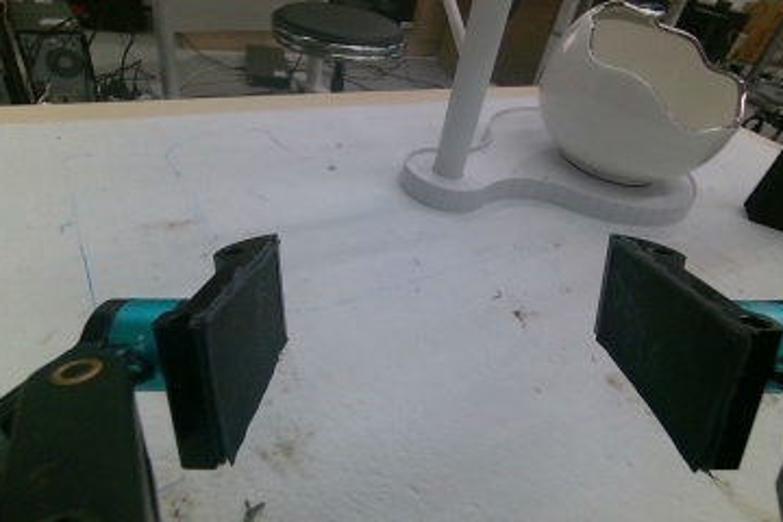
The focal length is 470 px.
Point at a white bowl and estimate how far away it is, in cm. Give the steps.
Location: (642, 107)
Edge pixels: (550, 56), (721, 147)
Size in the image = √((721 - 550)² + (147 - 56)²) = 194 px
Physical size ≈ 12.5 cm
Distance from the camera = focal length · physical size / size in the image = 470 · 12.5 / 194 = 30.3 cm
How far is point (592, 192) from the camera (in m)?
0.321
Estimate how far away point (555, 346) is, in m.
0.220
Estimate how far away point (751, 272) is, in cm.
30.4
